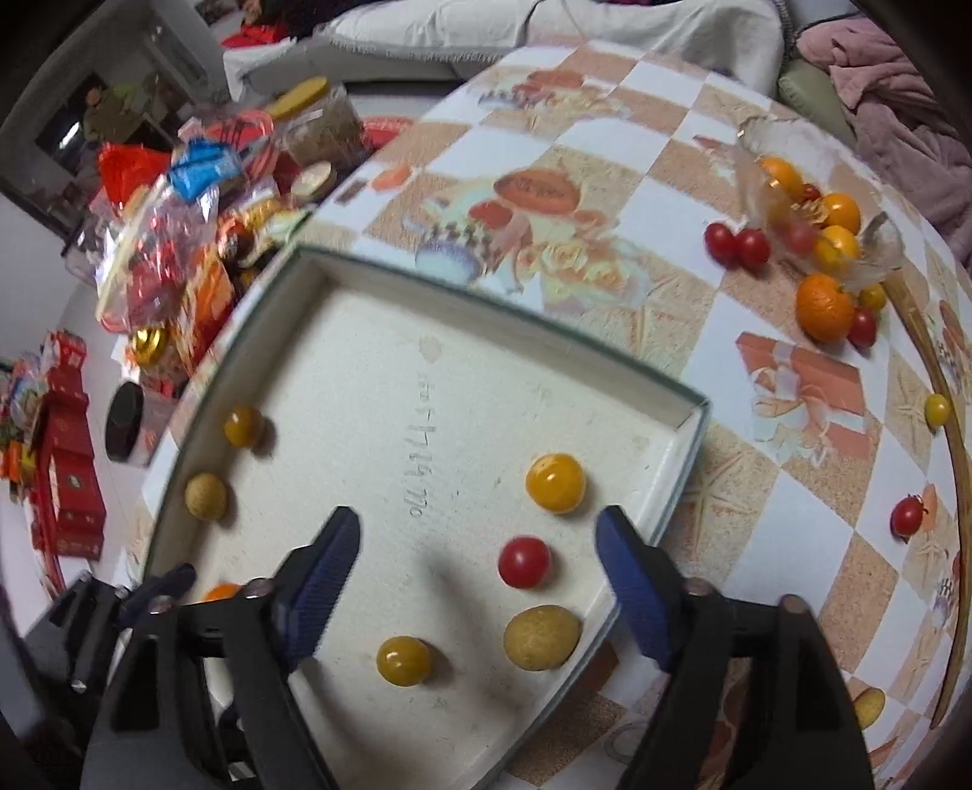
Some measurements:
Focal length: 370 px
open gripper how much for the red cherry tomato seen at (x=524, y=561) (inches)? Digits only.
0.8

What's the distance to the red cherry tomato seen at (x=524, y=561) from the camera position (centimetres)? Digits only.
12.6

